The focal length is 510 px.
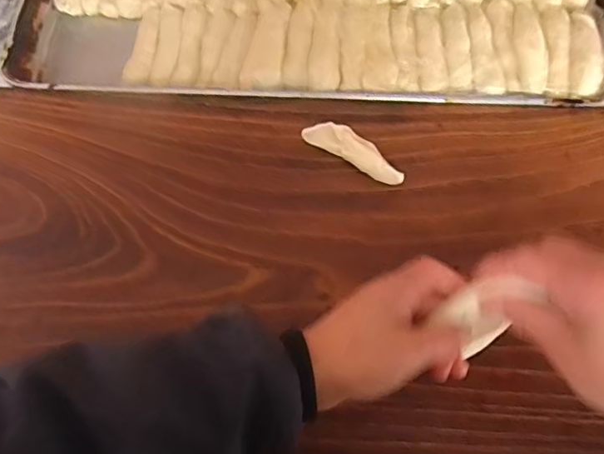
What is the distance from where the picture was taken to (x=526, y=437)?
1.149 ft

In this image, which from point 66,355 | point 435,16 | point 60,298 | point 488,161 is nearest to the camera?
point 66,355

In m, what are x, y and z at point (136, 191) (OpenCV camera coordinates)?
(-0.143, -0.030, 0.444)

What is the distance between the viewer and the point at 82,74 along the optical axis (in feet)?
1.910

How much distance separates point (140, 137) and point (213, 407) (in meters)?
0.290

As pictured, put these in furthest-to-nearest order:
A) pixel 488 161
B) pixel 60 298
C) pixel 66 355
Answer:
pixel 488 161, pixel 60 298, pixel 66 355

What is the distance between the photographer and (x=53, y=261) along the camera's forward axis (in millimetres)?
417

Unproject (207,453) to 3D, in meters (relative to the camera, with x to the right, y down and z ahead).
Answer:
(-0.049, 0.118, 0.256)

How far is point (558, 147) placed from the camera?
0.457 metres

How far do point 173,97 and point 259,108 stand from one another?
8.4 centimetres

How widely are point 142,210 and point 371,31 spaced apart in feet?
0.938

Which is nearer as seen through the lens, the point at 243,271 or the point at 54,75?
the point at 243,271

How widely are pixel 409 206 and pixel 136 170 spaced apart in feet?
0.780

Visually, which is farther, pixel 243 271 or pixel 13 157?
pixel 13 157

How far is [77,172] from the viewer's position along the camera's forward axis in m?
0.452

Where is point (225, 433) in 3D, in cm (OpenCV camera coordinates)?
(-4.0, 10.8, 25.9)

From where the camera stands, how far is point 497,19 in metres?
0.532

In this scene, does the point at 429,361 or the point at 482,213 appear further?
the point at 482,213

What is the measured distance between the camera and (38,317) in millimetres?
402

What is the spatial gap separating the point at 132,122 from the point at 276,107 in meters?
0.133

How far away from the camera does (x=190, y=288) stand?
1.340ft

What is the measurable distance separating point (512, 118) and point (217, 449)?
380mm

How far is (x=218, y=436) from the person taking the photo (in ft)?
0.847
